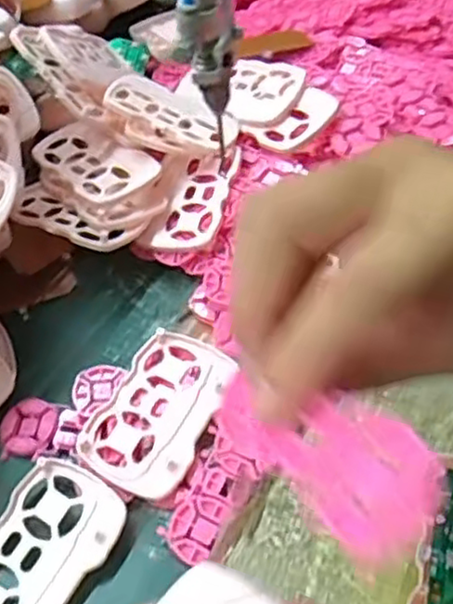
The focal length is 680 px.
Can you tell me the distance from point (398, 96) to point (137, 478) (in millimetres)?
308

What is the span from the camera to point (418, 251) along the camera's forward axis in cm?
17.6

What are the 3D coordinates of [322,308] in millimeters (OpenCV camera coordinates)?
(24, 1, 181)

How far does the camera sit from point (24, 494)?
1.063ft

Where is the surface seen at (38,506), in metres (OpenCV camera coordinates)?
(-0.089, 0.096, 0.321)

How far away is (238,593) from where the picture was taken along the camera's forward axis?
8.15 inches

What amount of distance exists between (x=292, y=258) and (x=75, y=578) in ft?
0.626

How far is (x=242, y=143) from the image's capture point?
46.3 cm

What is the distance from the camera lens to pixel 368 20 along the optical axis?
531mm

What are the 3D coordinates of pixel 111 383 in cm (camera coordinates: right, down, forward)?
(-6.2, 4.3, 36.3)

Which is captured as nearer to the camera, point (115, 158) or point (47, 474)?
point (47, 474)

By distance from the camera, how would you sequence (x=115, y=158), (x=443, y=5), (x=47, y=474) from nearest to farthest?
(x=47, y=474) → (x=115, y=158) → (x=443, y=5)

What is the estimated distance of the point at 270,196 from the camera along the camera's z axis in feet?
0.646

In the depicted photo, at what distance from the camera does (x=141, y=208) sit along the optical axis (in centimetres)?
42.7

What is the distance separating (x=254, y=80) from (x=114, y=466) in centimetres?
28.5

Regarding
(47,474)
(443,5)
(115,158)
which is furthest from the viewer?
(443,5)

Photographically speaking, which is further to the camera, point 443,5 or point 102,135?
point 443,5

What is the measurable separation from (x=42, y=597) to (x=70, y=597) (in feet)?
0.043

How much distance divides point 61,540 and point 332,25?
1.371 feet

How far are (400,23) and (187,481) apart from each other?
0.389 metres

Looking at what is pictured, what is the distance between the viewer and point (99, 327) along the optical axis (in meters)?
0.408

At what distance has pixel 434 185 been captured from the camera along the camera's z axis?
18.5cm

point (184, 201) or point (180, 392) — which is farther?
point (184, 201)
